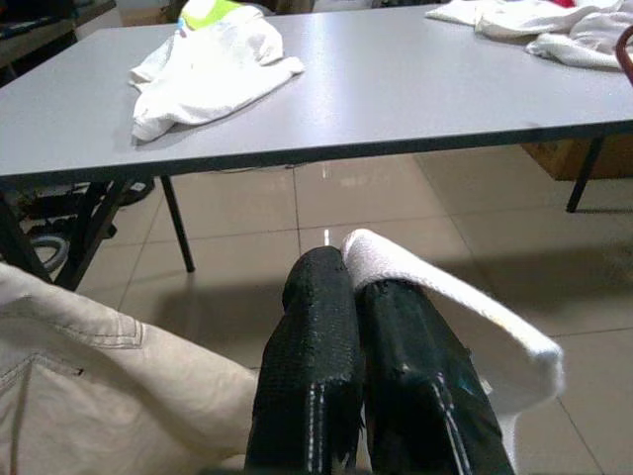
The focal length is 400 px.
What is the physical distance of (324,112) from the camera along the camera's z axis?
17.00 inches

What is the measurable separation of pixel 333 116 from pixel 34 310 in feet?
1.03

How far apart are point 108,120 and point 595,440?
1037 millimetres

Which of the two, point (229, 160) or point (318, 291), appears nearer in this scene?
point (318, 291)

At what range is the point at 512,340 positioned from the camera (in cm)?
7.1

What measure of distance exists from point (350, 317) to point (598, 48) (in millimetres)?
628

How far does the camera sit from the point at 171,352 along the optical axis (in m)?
0.31

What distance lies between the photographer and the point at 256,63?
0.54 m

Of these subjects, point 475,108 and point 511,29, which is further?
point 511,29

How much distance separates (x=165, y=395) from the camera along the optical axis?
1.021 ft

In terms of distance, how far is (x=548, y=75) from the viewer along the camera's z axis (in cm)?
49.2

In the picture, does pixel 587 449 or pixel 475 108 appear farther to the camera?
pixel 587 449

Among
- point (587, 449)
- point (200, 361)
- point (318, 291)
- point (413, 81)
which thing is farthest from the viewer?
point (587, 449)

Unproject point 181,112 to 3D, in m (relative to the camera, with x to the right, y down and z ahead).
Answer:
(-0.136, -0.129, 0.399)

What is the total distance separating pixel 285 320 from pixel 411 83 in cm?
48.5

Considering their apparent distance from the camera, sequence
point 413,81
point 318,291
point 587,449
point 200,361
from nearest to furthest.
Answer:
point 318,291 → point 200,361 → point 413,81 → point 587,449

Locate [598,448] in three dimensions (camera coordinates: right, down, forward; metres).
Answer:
(0.565, 0.414, 0.808)

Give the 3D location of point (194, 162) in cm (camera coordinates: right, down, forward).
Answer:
(-11.2, -7.1, 36.3)

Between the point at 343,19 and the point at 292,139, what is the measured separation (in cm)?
57.9

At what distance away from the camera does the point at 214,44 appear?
48.6 cm

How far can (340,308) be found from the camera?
67mm

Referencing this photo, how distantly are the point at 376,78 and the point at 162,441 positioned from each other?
0.46 meters

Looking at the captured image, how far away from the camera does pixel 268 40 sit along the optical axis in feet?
1.84
